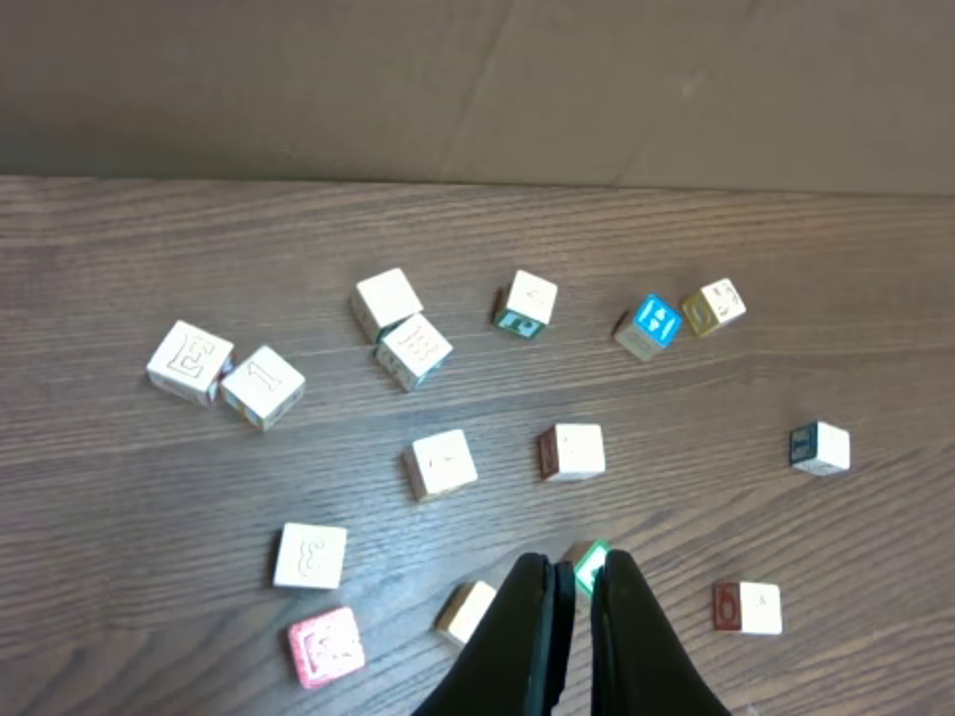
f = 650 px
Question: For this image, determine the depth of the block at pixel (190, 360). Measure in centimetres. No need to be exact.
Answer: Close to 33 cm.

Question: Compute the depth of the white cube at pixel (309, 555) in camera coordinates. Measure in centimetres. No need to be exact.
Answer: It's about 32 cm away.

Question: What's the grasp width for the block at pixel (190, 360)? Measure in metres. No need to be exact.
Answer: It measures about 0.03 m.

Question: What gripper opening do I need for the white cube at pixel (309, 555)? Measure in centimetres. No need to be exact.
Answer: 3 cm or so.

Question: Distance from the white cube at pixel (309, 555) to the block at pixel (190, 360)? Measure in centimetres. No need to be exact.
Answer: Estimated: 12 cm.

